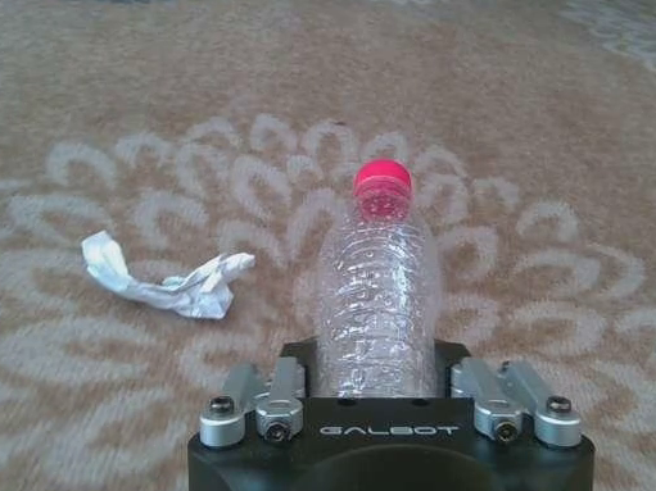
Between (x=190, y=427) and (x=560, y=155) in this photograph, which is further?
(x=560, y=155)

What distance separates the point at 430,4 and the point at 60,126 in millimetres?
454

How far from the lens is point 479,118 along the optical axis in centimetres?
42.7

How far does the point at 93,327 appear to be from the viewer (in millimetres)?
241

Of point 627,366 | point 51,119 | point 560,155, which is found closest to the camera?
point 627,366

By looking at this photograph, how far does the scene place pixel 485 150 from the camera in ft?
1.29

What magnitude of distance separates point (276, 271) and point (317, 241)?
0.03 m

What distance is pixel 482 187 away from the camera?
356 mm

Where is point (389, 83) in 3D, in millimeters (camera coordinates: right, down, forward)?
(56, -146, 449)

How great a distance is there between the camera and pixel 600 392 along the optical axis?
24.7 cm

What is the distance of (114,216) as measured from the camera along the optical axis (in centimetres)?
29.4

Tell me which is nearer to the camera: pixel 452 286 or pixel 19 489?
pixel 19 489

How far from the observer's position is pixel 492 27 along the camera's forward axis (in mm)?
578

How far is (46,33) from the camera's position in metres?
0.44

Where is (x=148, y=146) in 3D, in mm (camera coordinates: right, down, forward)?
(-121, -67, 343)

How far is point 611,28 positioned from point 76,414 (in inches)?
28.59

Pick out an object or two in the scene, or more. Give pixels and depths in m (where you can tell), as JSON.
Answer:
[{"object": "red cap", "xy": [383, 173]}, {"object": "tiny crumpled white scrap", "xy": [163, 283], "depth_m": 0.252}]

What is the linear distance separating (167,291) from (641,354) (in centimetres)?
25.3
